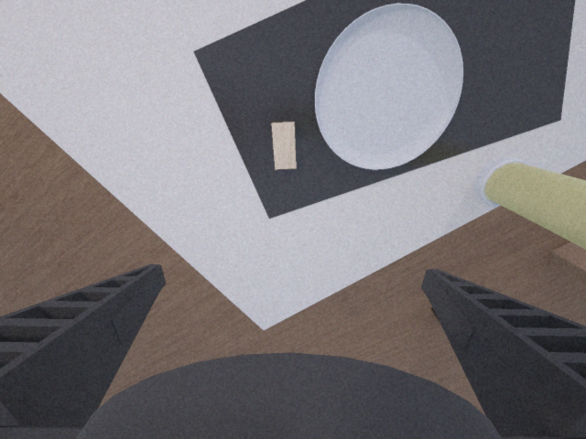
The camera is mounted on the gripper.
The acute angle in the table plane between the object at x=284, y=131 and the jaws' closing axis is 87 deg.
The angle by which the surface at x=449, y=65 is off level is 25 deg.
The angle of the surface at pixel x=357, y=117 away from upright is 90 deg.
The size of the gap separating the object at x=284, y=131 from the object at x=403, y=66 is 1.4 inches.
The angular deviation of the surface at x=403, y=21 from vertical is 68 deg.
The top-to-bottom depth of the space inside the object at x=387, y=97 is 0.6 inches.
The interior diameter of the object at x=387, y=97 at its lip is 9.0 inches.
